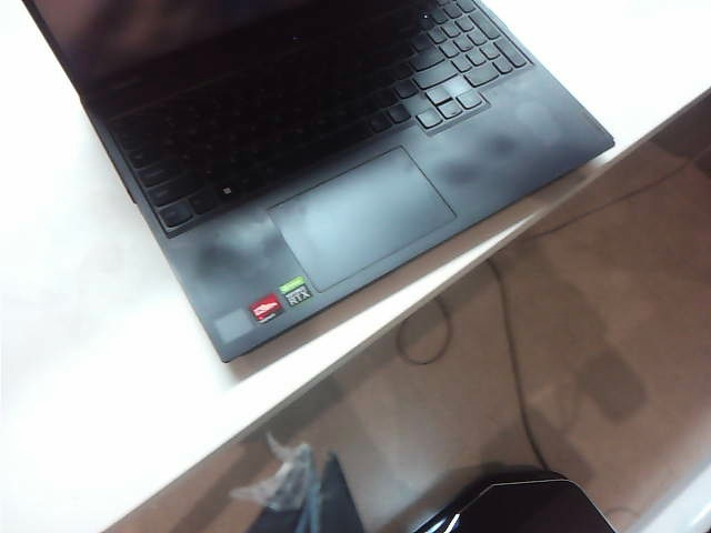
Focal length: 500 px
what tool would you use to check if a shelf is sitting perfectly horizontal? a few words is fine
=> a spirit level
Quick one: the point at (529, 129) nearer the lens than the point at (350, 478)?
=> Yes
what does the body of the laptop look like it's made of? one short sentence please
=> It looks like it's made of dark, matte plastic or metal.
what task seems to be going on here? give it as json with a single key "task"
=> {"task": "unclear, the camera is just viewing an open laptop on a white table"}
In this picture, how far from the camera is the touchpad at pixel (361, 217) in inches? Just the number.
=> 14.6
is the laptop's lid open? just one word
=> yes
